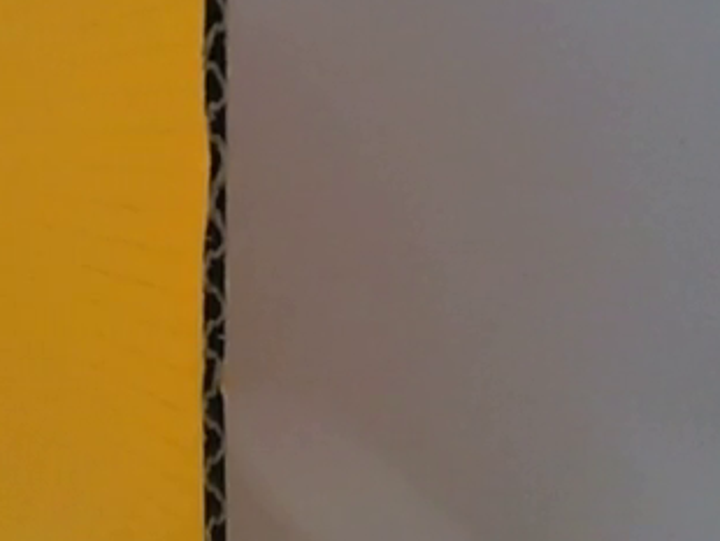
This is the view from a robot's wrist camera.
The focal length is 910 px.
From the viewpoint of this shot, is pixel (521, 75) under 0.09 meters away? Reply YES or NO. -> NO.
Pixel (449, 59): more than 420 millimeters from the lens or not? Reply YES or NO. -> NO.
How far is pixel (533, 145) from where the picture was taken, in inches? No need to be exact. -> 8 inches.
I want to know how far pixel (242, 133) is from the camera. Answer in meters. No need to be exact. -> 0.23 meters.
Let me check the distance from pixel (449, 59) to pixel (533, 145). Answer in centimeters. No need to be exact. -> 3 centimeters.
